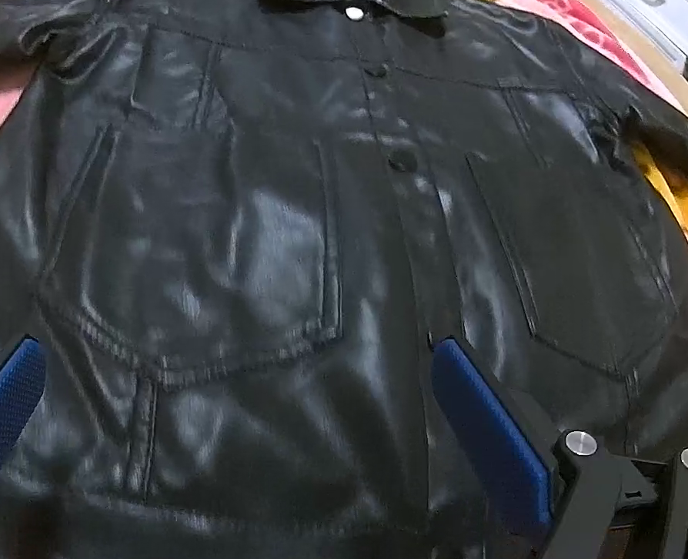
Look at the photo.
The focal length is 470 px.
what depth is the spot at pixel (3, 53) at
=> I'd estimate 23 centimetres.
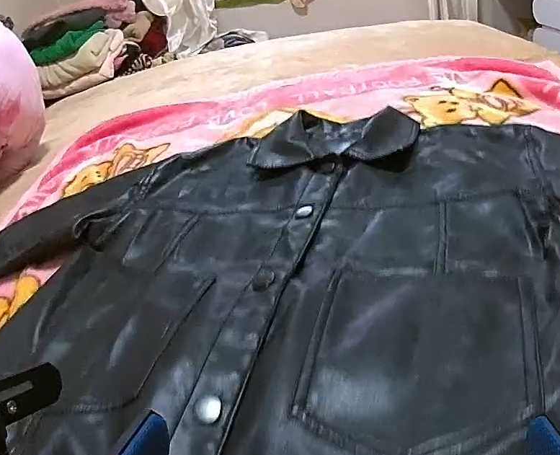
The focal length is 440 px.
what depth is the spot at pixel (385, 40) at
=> I'd estimate 130 centimetres.
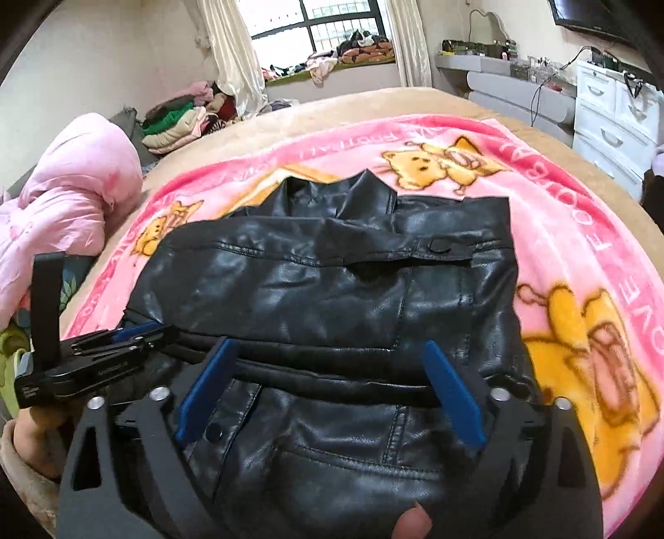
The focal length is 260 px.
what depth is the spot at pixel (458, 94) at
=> I'd estimate 193 centimetres.
